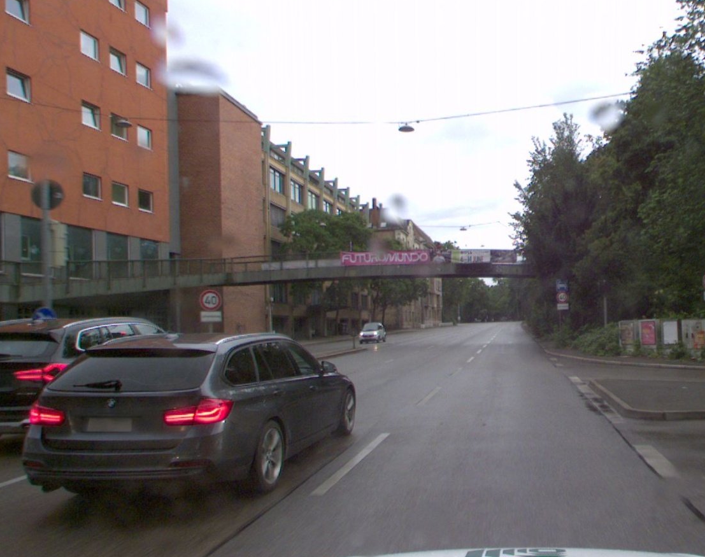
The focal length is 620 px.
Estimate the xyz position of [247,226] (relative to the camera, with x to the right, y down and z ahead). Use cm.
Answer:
(-771, -408, 5423)

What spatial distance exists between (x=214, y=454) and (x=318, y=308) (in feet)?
248

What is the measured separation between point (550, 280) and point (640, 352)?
10.3 metres

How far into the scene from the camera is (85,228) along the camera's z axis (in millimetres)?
38977

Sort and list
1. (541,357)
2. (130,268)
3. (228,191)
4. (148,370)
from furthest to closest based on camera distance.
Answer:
(228,191), (130,268), (541,357), (148,370)

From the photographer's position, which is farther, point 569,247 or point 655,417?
point 569,247

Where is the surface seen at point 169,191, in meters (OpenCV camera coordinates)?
(-12.41, -6.14, 50.24)

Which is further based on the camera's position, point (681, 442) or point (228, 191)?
point (228, 191)

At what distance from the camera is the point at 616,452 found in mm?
6440

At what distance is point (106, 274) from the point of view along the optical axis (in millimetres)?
34976

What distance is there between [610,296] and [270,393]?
2455 centimetres

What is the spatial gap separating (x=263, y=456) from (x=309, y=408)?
129 centimetres

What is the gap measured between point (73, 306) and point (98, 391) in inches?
1386

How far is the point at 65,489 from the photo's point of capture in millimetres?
4640

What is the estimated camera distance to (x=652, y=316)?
26179 mm

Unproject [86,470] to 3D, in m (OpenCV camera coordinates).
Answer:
(-1.71, 1.30, 4.71)

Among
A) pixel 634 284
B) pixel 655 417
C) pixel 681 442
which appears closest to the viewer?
pixel 681 442

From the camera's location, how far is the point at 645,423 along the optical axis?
326 inches

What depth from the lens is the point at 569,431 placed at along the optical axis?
8.00 meters

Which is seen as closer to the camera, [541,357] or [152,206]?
[541,357]

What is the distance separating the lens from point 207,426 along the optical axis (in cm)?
494

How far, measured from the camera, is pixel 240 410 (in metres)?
5.48

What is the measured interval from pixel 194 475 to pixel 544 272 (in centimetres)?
2901
